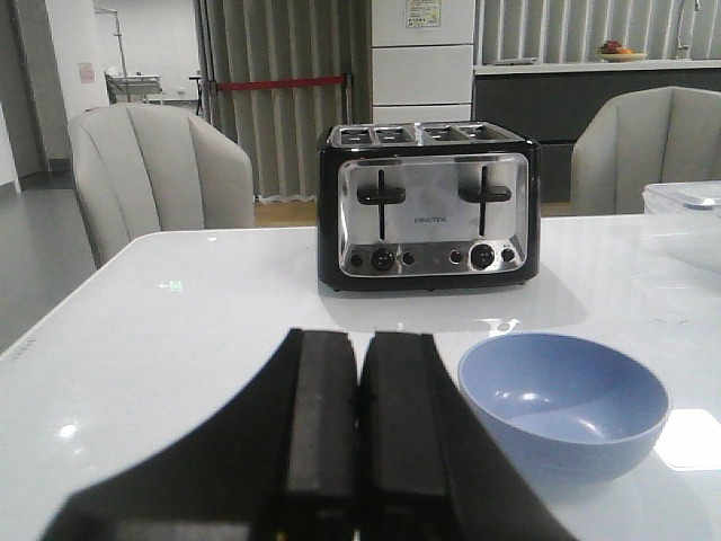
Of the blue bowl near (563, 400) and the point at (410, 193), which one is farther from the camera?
The point at (410, 193).

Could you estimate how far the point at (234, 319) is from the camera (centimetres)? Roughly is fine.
61 cm.

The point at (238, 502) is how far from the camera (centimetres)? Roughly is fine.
6 cm.

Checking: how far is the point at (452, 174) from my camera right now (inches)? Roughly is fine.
24 in.

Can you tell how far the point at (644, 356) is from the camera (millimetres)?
511 mm.

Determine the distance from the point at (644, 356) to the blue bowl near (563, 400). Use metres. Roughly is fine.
0.13 m.

